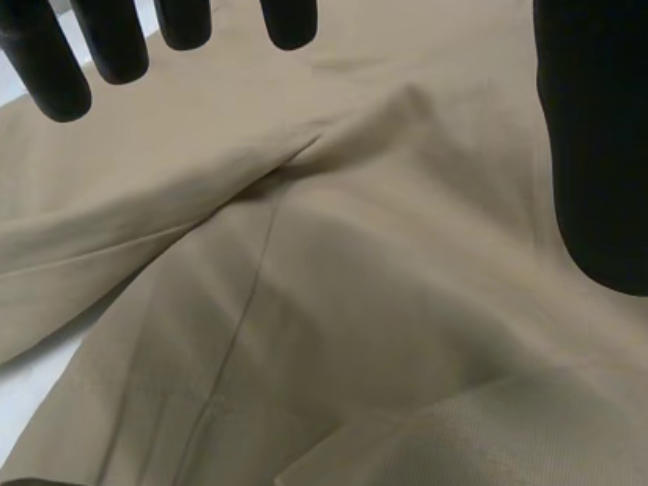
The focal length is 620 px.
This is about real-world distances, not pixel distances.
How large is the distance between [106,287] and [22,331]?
0.041m

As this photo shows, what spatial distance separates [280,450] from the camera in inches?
7.95

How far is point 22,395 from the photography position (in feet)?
0.836

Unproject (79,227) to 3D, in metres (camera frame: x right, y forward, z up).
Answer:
(-0.111, 0.273, 0.007)

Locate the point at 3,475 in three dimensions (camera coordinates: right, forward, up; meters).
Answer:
(-0.104, 0.196, -0.076)

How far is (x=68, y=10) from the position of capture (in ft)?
2.341

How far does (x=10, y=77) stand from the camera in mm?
606

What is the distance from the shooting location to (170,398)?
8.60 inches

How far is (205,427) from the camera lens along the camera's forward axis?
21.1 centimetres

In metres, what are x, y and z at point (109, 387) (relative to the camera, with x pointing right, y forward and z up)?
(-0.077, 0.219, -0.052)

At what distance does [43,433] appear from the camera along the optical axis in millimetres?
206

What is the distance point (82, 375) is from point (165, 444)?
4.3cm

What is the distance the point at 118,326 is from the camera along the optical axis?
9.36 inches

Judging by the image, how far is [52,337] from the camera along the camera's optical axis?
276 mm
